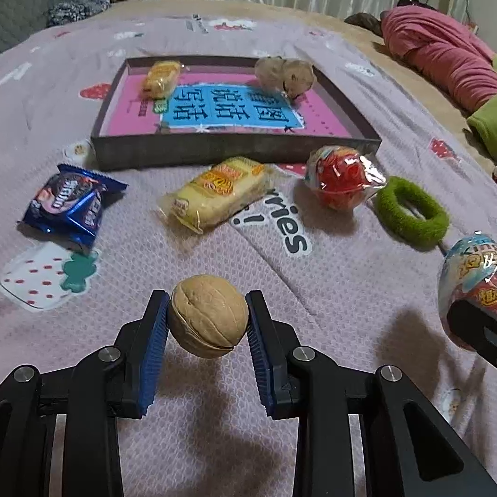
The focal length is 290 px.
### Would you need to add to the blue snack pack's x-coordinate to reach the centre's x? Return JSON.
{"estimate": "yes"}

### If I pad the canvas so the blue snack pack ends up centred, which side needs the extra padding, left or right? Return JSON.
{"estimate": "left"}

